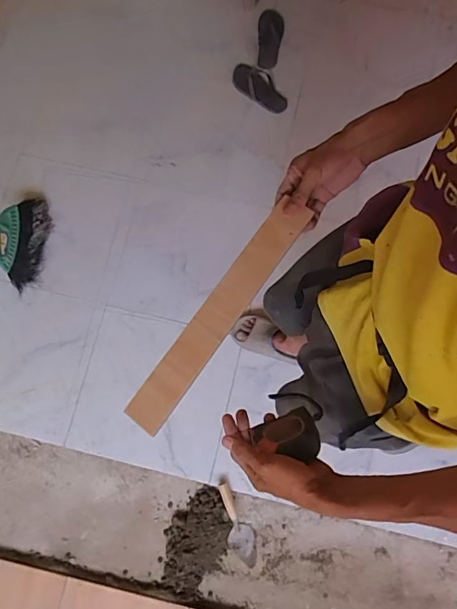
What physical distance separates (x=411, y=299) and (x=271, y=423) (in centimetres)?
28.7

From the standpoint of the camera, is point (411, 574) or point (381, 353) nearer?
point (381, 353)

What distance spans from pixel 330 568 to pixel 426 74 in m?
1.938

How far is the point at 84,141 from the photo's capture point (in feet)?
5.710

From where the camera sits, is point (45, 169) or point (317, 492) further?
point (45, 169)

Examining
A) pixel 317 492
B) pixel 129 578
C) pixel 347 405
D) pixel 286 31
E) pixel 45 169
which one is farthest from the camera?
pixel 286 31

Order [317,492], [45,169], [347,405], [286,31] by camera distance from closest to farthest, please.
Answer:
[317,492] → [347,405] → [45,169] → [286,31]

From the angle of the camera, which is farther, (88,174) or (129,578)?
(88,174)

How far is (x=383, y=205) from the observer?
2.124ft

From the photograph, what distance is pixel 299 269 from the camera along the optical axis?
0.889 metres

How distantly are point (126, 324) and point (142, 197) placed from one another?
0.500 metres

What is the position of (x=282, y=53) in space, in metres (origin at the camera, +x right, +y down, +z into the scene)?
(0.218, -1.015, 1.811)

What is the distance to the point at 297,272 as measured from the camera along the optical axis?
89.4cm

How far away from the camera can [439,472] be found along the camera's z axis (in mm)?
482

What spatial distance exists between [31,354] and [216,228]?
800mm

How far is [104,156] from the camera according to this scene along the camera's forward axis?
68.10 inches

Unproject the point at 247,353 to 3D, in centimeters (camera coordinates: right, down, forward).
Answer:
(6.8, 17.5, 159.6)

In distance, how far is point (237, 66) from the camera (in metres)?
1.795

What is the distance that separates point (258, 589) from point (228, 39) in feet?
6.749

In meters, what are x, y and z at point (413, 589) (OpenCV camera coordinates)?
(0.605, 0.933, 1.464)

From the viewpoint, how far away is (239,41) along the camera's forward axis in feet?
5.971

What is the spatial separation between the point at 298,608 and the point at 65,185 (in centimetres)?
167.8

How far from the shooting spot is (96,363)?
59.20 inches
